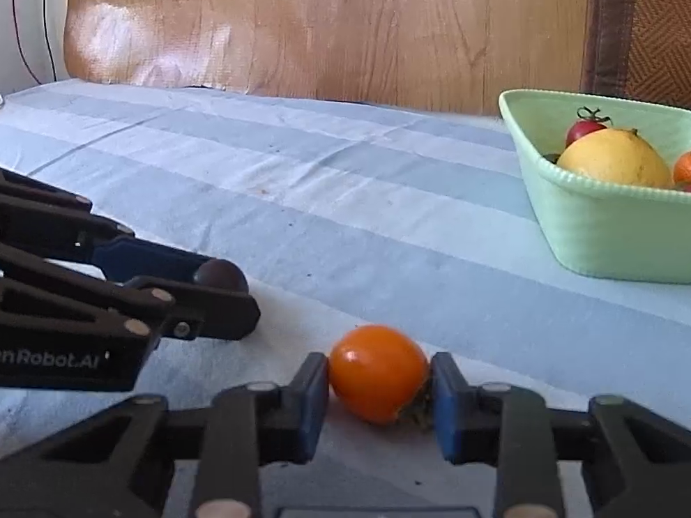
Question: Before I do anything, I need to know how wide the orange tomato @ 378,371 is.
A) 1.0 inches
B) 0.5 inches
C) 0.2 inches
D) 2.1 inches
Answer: A)

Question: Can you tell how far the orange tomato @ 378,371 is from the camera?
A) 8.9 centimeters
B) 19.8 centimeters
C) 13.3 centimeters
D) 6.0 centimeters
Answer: C)

